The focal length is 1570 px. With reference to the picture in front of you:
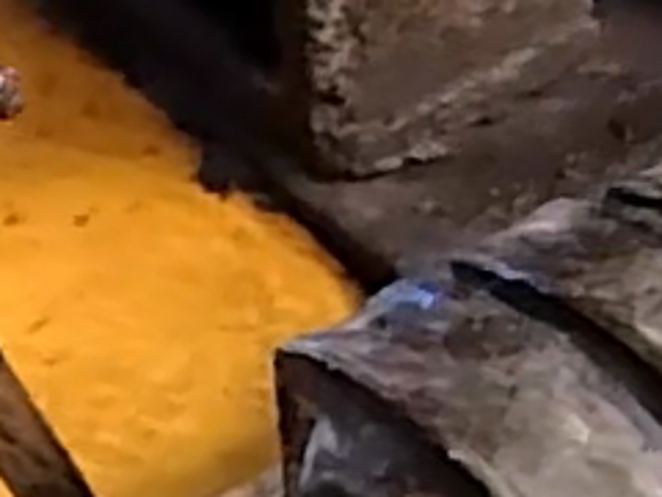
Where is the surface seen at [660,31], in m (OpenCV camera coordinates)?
(0.188, -0.123, 0.899)

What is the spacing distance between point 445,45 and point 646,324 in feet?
1.16

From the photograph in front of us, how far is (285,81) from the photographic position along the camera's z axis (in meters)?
0.80

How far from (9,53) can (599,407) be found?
0.60m

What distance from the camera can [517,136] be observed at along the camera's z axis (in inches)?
32.98

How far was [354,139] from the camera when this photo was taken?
0.81m

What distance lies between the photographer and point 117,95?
934 mm

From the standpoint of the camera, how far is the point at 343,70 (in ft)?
2.57

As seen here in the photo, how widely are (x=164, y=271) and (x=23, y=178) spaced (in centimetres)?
11.5

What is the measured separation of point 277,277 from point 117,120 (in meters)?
0.17

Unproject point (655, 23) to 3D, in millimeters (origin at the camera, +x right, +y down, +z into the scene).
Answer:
(187, -129, 911)

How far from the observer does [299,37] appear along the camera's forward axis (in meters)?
0.77

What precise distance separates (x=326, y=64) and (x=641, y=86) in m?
0.19

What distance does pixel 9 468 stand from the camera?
0.46 m

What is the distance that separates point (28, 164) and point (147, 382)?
0.618ft

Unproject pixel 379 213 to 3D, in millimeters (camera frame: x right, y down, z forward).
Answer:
(24, -17, 790)

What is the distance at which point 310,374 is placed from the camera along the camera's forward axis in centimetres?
50.4

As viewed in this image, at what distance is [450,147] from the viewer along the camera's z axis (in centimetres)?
83.0
